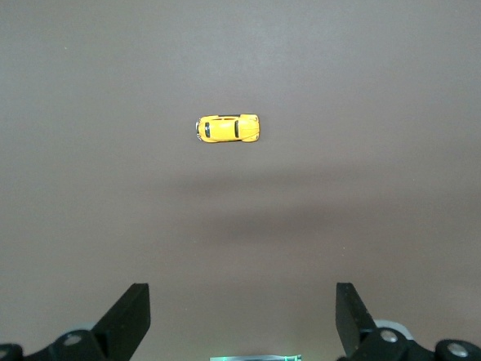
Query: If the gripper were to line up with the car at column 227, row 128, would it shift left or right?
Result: left
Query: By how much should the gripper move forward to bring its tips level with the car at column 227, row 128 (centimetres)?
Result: 38.1 cm
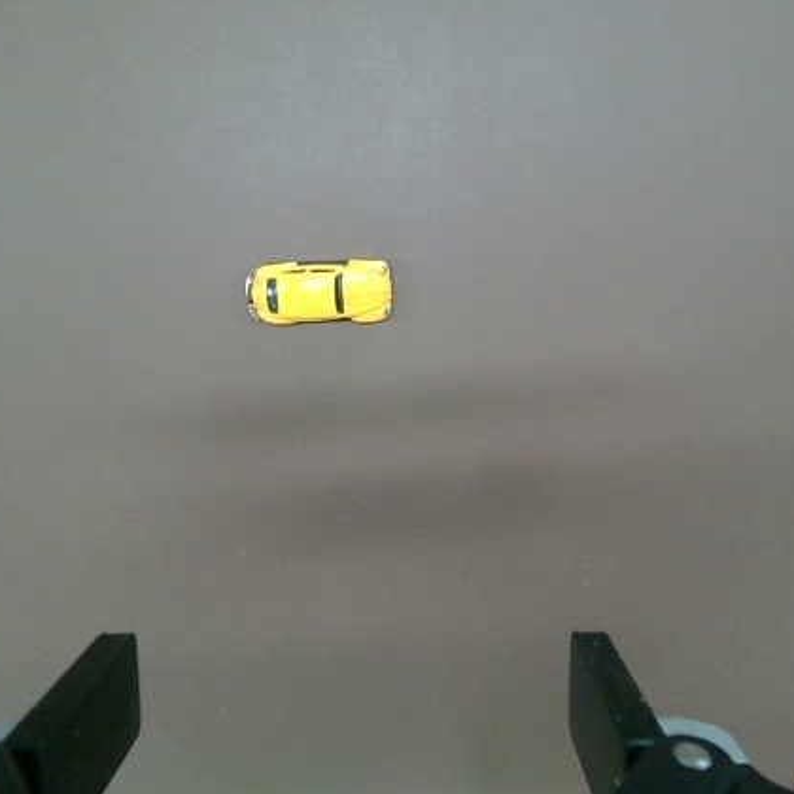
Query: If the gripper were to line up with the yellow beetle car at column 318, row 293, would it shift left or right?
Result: left
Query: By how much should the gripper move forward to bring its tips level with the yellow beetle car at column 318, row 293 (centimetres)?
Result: 38.4 cm
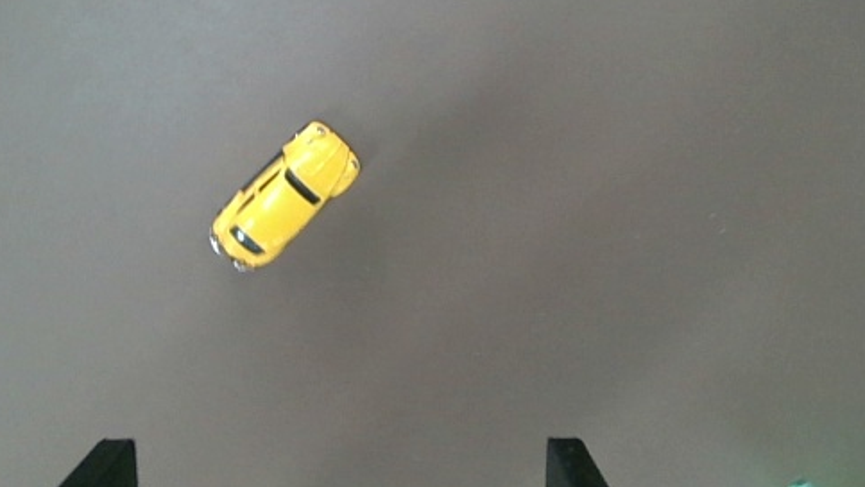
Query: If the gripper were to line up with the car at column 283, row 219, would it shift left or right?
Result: left
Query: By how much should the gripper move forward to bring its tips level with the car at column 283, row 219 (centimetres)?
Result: 28.1 cm
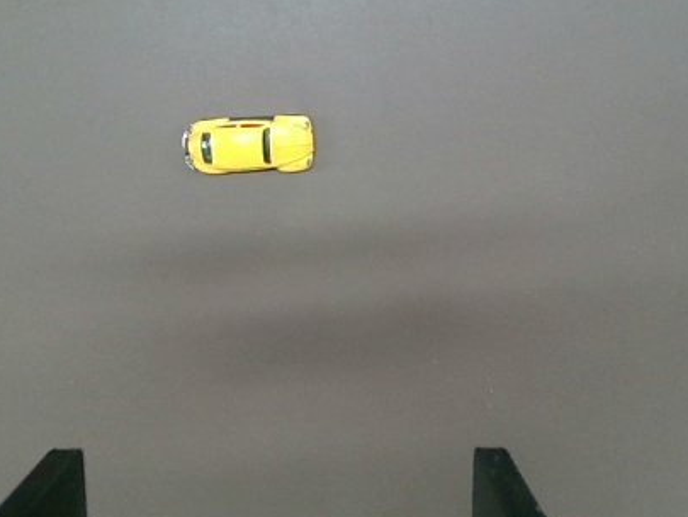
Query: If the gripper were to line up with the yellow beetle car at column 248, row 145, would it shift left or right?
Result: left
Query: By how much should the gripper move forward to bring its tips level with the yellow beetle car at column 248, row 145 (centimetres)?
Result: 38.6 cm
